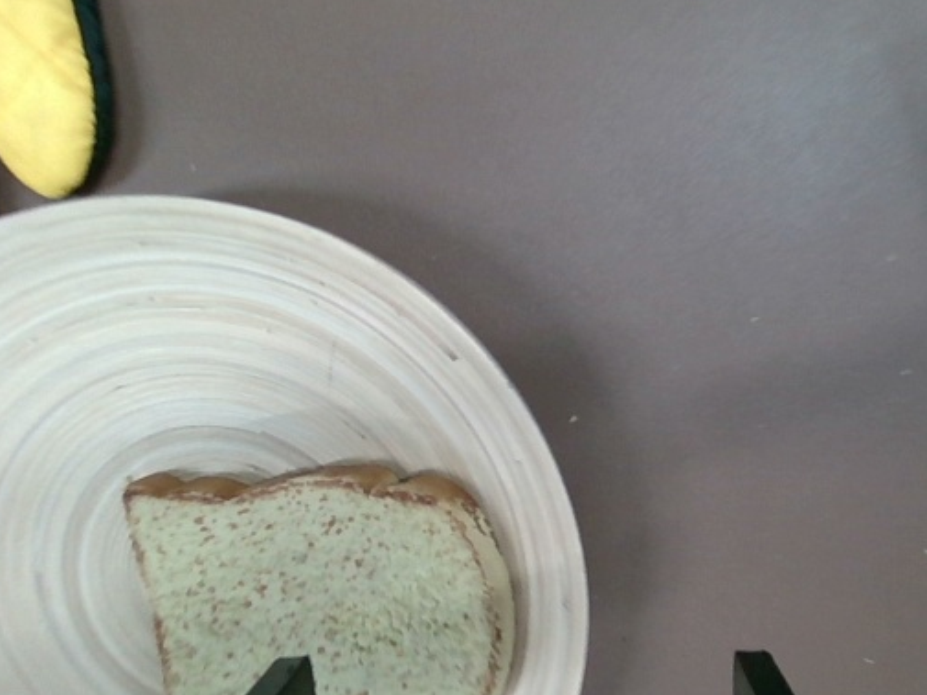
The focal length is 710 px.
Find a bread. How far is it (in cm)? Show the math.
Pixel: (366, 571)
Endpoints: (156, 614), (513, 600)
Apparent span = √((513 − 156)² + (614 − 600)²) = 357 px
Real span ≈ 14.4 cm
Depth = focal length × real span / apparent span = 710 × 14.4 / 357 = 28.6 cm
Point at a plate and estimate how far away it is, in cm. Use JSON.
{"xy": [166, 332], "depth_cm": 26.2}
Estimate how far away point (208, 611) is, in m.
0.277
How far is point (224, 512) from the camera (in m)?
0.270
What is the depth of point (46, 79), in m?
0.249
